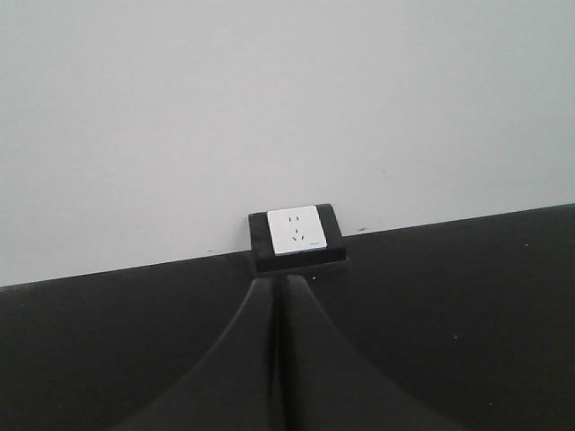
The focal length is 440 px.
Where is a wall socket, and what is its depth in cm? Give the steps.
Position in the image: (296, 229)
Edge pixels: (270, 234), (322, 226)
Size in the image = sqrt((322 - 270)**2 + (234 - 226)**2) = 53 px
Actual size ~ 8.7 cm
Depth = focal length * actual size / size in the image = 440 * 8.7 / 53 = 72.2 cm
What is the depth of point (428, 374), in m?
0.463
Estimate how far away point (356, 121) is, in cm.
74.0
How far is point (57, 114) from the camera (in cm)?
66.4
